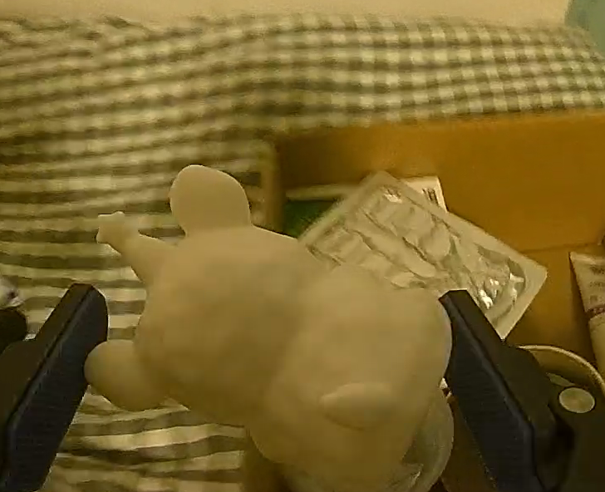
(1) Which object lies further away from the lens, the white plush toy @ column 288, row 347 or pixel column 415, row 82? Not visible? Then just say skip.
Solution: Pixel column 415, row 82.
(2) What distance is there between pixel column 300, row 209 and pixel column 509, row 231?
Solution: Roughly 12.7 centimeters.
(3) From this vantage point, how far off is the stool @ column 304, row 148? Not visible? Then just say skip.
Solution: skip
